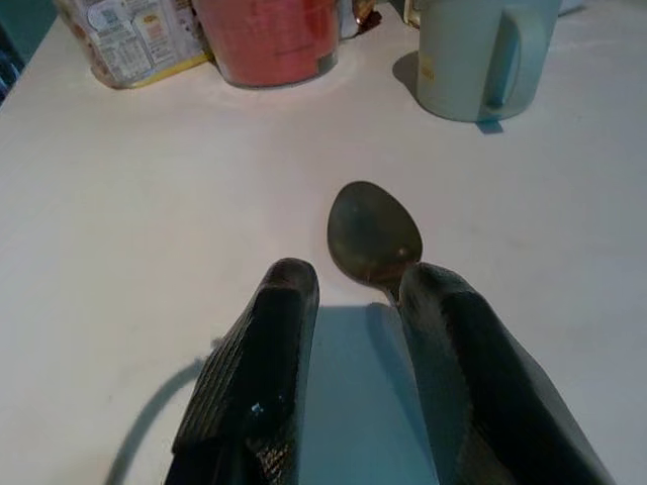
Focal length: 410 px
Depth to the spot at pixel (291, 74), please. That's 32.8 centimetres.
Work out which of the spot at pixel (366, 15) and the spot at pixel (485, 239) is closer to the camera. Looks like the spot at pixel (485, 239).
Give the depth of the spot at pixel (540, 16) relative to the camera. The depth is 21.8 centimetres.
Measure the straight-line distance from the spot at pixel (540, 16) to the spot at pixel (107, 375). 27.6 centimetres or so.
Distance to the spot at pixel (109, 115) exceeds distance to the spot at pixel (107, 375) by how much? The gap is 17.1 centimetres.
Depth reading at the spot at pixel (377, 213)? Somewhere near 19.6 centimetres.
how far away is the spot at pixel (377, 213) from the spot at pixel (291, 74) About 18.7 centimetres.
